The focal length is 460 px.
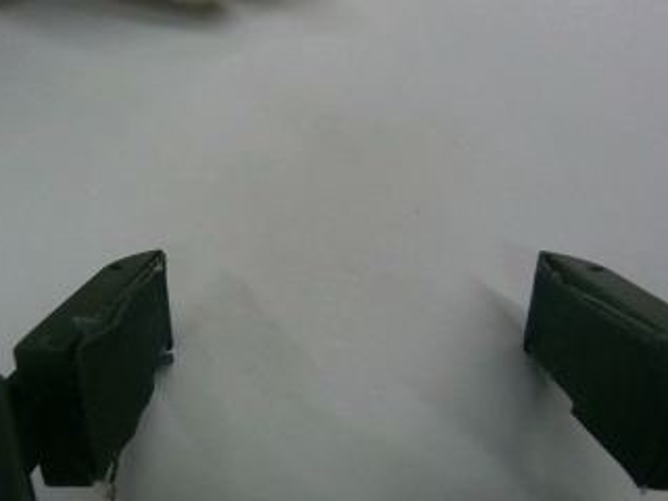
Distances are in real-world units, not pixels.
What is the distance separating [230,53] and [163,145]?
0.140 feet

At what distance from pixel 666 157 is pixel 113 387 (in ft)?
0.512

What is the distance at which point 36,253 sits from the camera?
11.1cm

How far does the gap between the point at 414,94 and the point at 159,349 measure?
0.107 m

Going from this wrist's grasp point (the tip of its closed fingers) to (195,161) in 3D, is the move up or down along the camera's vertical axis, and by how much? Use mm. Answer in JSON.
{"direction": "up", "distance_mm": 32}

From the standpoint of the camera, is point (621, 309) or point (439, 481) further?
point (439, 481)

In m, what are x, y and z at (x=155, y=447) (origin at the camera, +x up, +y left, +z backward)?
(-0.041, 0.037, -0.093)

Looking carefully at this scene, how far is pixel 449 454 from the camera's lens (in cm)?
9.6

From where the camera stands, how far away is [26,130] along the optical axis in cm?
12.9

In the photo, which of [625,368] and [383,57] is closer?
[625,368]

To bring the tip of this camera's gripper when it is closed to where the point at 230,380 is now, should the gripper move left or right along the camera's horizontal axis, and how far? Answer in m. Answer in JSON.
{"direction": "left", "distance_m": 0.026}

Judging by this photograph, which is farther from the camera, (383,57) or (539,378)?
(383,57)

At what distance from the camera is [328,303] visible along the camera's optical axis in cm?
11.0

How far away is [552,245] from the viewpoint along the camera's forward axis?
4.76 inches

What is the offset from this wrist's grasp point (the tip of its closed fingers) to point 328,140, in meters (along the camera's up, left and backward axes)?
(0.039, 0.005, -0.020)

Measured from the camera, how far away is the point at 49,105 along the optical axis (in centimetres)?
13.4

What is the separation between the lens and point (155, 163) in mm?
126

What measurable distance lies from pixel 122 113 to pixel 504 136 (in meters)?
0.115

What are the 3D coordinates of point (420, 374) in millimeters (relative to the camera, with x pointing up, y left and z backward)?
(-28, -19, -103)

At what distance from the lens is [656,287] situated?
0.117m

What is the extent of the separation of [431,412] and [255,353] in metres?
0.041

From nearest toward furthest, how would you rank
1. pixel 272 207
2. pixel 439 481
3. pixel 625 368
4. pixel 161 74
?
1. pixel 625 368
2. pixel 439 481
3. pixel 272 207
4. pixel 161 74

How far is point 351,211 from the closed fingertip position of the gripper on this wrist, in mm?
19

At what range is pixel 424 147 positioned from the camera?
0.134m

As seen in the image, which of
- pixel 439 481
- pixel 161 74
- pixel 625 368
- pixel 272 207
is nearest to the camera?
pixel 625 368

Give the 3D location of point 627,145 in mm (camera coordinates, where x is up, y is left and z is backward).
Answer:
(31, -87, -139)
